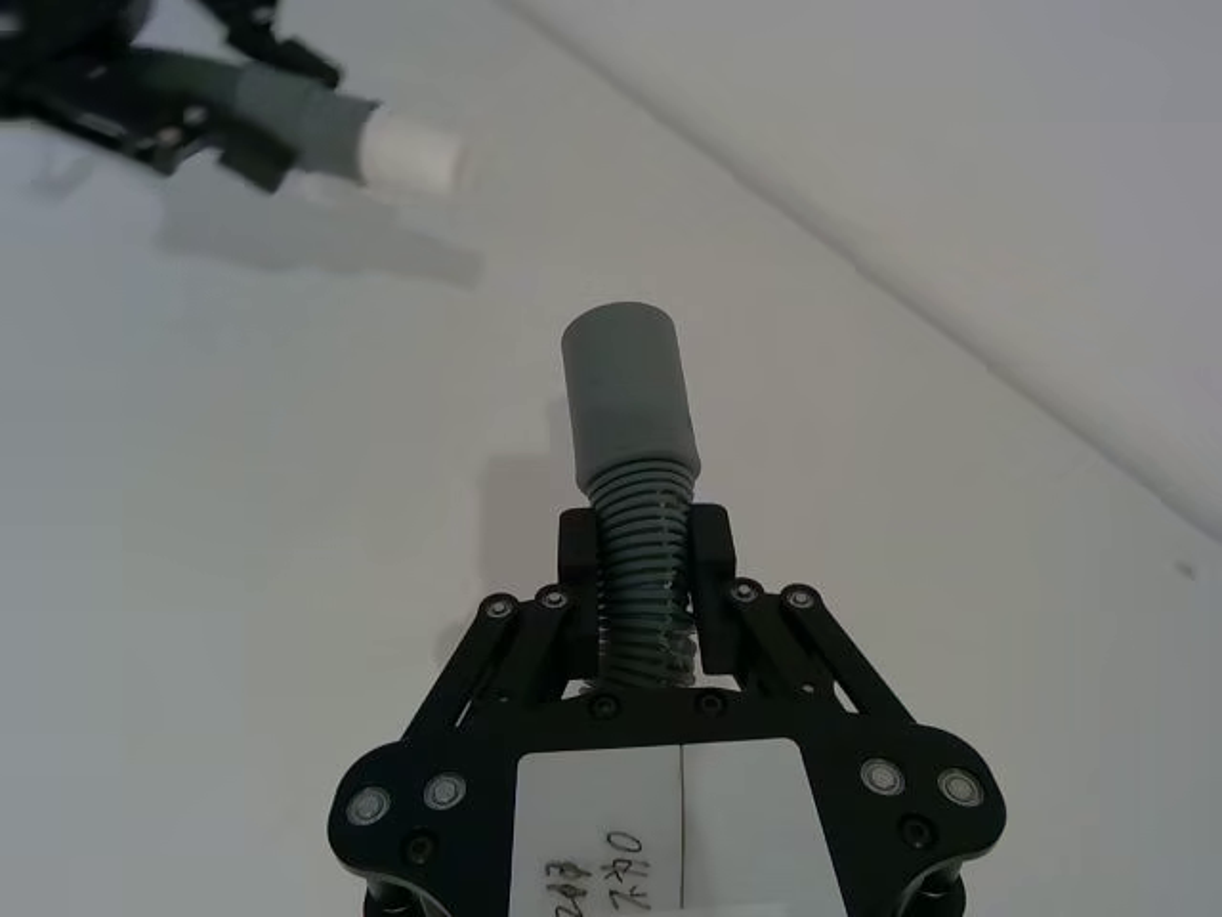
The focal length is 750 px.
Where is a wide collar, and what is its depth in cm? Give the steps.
Position in the image: (631, 392)
Edges: (569, 401), (684, 386)
Apparent size = √((684 - 569)² + (401 - 386)²) = 116 px
True size ≈ 2.7 cm
Distance from the camera = focal length · true size / apparent size = 750 · 2.7 / 116 = 17.5 cm
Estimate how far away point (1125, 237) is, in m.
0.28
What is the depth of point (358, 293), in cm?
29.9
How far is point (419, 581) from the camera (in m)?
0.24
